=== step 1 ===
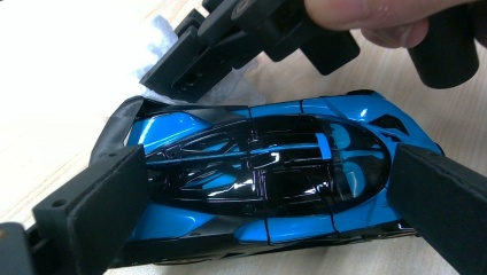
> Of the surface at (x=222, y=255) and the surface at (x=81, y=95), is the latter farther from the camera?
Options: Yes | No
Yes
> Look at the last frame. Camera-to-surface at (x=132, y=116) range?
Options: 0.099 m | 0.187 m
0.099 m
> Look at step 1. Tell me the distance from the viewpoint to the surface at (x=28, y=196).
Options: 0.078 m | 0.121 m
0.121 m
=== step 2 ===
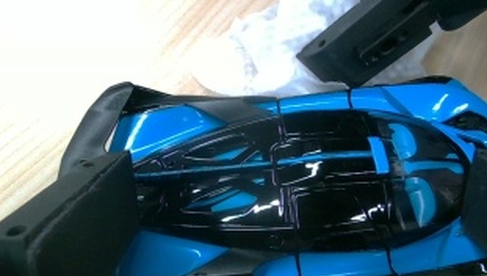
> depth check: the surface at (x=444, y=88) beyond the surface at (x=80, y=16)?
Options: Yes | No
No
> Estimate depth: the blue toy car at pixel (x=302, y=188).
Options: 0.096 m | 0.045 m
0.096 m
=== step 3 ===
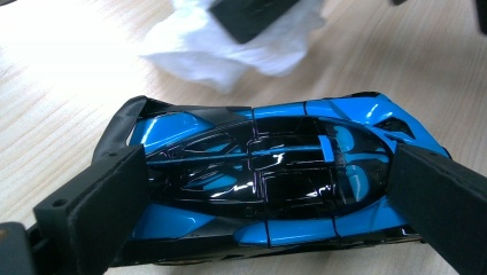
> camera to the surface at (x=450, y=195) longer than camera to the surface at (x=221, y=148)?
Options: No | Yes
No
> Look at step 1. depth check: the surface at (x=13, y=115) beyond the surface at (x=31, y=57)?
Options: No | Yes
No
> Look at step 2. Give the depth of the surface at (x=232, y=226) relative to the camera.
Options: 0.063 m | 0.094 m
0.094 m
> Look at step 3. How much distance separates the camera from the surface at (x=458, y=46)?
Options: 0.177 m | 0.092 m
0.177 m
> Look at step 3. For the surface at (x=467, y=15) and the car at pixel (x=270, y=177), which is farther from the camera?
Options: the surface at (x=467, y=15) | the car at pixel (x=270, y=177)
the surface at (x=467, y=15)
